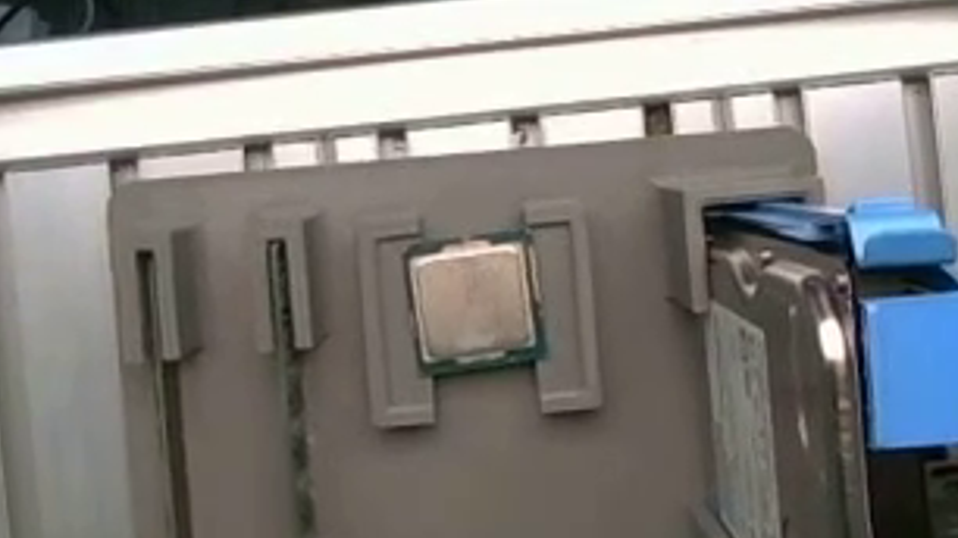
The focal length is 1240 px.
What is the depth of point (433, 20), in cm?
37.0
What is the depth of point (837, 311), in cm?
22.4
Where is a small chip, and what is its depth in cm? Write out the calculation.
Position in the image: (471, 286)
Edge pixels: (466, 239), (482, 366)
Apparent size = sqrt((482 - 466)^2 + (366 - 239)^2) = 128 px
True size ≈ 3.6 cm
Depth = focal length * true size / apparent size = 1240 * 3.6 / 128 = 34.9 cm
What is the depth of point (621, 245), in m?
0.362
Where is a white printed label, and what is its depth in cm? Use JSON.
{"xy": [737, 348], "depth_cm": 29.8}
